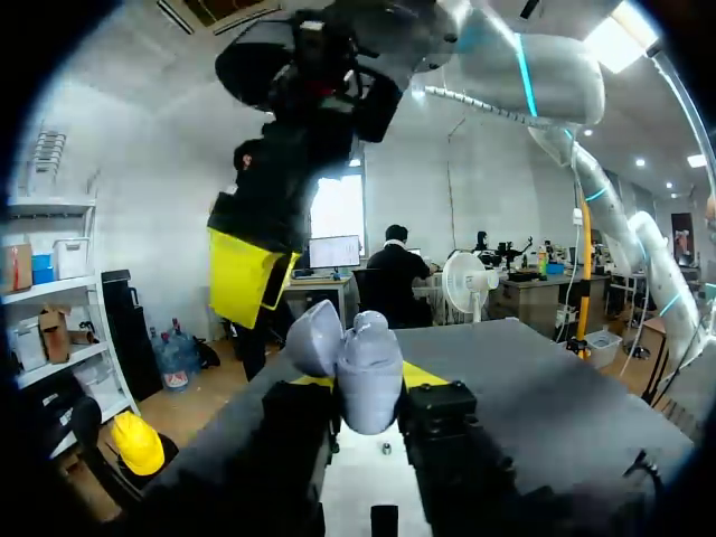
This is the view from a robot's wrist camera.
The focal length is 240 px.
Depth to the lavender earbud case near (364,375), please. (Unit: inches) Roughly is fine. About 3 in.
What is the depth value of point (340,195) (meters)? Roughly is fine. About 2.96 m.
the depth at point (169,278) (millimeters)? About 1765 mm.
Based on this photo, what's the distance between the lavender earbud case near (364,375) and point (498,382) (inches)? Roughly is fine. About 15 in.
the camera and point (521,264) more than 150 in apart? No.
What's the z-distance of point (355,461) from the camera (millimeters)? About 198 mm.
